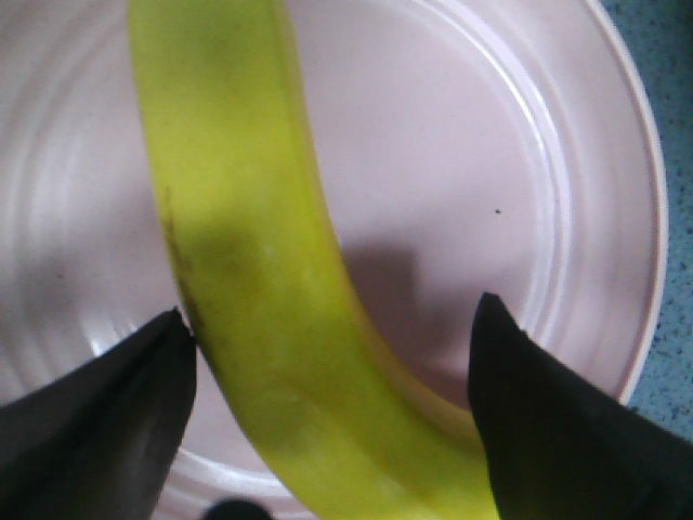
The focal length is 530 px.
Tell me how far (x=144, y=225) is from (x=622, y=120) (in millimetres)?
142

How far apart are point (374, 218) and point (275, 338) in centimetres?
6.3

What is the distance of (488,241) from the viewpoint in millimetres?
169

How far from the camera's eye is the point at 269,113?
10.6 cm

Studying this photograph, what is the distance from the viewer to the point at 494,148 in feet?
0.544

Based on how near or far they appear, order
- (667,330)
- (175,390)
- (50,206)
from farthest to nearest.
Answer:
1. (667,330)
2. (50,206)
3. (175,390)

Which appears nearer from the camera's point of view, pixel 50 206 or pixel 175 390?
pixel 175 390

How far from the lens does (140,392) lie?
3.45 inches

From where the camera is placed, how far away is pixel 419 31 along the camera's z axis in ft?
0.502

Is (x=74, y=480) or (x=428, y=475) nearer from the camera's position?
(x=74, y=480)

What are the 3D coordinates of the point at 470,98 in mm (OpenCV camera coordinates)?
(37, -42, 162)

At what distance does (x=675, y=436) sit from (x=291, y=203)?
0.242 feet

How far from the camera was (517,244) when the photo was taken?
171mm

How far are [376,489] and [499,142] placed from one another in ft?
0.348

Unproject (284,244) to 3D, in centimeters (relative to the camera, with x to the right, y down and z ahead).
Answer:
(-1.3, 0.2, 10.6)

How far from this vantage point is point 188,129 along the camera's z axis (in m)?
0.102

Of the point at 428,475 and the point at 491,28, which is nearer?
the point at 428,475

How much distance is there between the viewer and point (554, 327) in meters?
0.177

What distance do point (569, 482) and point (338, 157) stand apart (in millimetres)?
103

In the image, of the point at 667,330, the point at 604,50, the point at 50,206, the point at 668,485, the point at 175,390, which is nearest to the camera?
the point at 668,485

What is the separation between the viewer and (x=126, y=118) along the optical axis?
134mm

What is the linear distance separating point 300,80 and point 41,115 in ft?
0.211

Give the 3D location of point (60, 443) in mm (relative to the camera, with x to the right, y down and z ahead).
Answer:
(-36, 26, 67)
